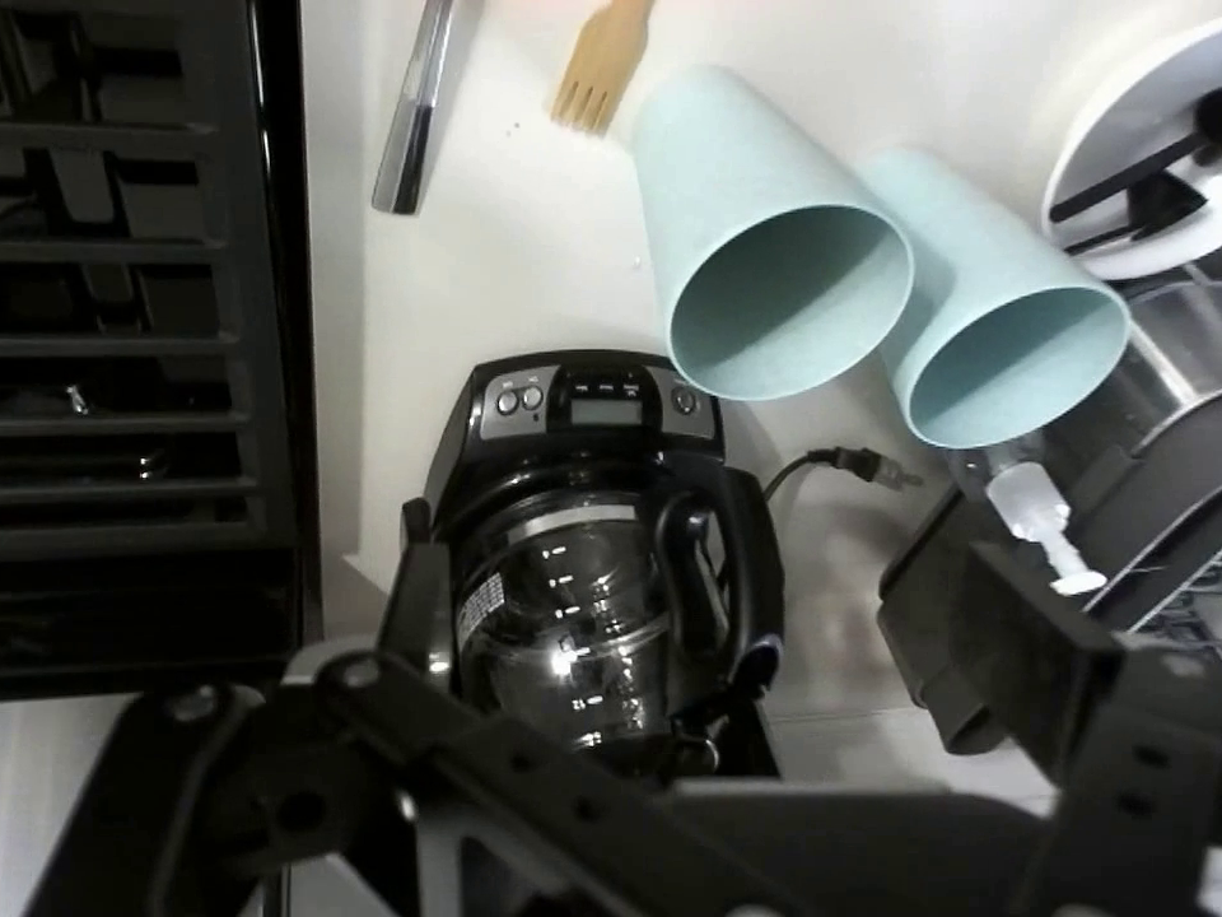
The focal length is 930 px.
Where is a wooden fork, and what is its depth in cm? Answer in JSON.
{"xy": [607, 49], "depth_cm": 38.2}
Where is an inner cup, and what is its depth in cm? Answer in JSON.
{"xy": [789, 303], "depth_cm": 38.1}
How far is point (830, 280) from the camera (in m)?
0.369
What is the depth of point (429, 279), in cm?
45.7
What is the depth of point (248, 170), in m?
0.361
